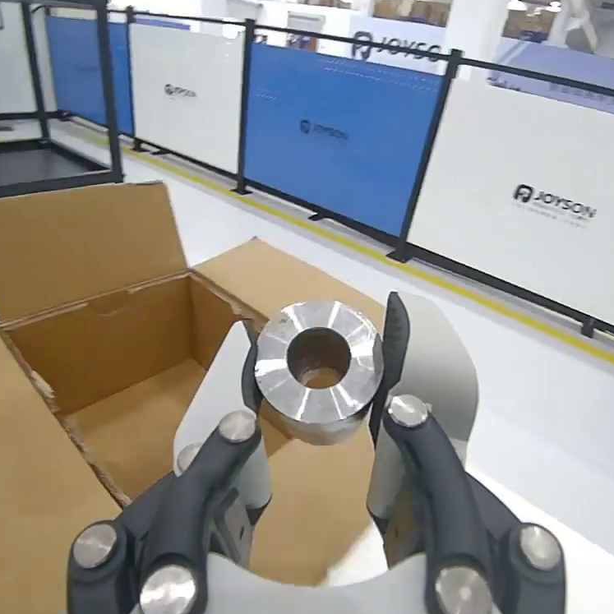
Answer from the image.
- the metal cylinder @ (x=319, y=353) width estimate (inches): 1.3
